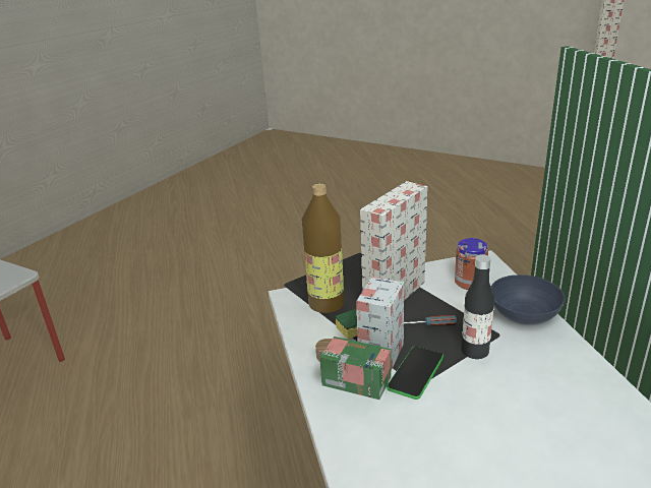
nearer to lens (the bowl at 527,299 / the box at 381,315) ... box
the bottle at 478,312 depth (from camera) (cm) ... 117.2
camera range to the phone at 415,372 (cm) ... 119.3
